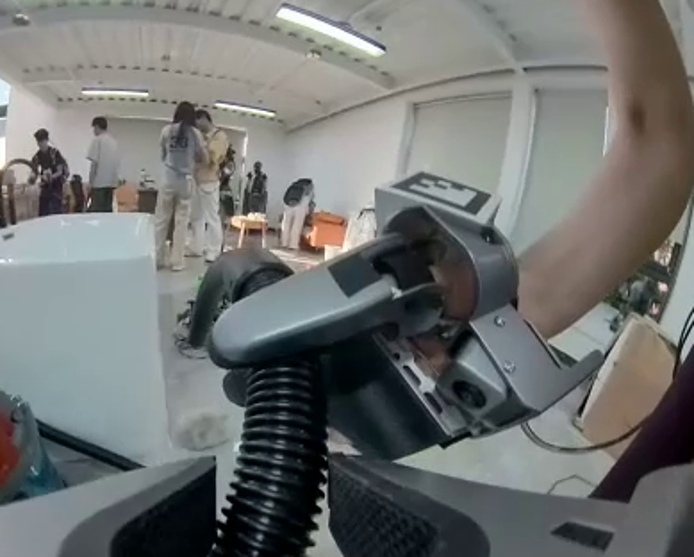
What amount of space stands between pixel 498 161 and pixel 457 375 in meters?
3.78

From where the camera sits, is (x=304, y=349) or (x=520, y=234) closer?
(x=304, y=349)

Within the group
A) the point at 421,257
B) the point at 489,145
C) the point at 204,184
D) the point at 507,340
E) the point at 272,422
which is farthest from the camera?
the point at 489,145

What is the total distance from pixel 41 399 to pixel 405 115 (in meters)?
4.78

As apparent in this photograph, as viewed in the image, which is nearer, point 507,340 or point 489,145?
point 507,340

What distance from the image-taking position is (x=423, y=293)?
0.13m

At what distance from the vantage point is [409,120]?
13.071 ft

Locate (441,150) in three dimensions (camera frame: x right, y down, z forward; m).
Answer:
(1.330, -1.748, 3.715)

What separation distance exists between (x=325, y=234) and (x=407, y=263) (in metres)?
4.30

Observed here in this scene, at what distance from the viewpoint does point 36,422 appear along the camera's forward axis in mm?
308

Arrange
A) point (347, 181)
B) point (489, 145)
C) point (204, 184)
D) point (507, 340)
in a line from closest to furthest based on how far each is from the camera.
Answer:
point (507, 340)
point (204, 184)
point (489, 145)
point (347, 181)

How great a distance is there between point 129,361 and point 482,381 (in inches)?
26.47

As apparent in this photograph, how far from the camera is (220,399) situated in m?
0.85

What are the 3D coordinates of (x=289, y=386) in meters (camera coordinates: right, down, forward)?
(-0.021, 0.042, 0.099)

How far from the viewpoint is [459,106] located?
3480 millimetres

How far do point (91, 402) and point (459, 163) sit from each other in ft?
13.56

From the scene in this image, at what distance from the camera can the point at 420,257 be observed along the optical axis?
14.1 centimetres

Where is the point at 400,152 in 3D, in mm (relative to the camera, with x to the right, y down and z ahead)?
(831, -1855, 4034)

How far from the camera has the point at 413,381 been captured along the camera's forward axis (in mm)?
140

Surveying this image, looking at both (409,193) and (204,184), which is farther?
(204,184)

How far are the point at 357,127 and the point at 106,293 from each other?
513.8cm

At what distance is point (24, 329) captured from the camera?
290mm

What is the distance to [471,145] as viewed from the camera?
3388 mm
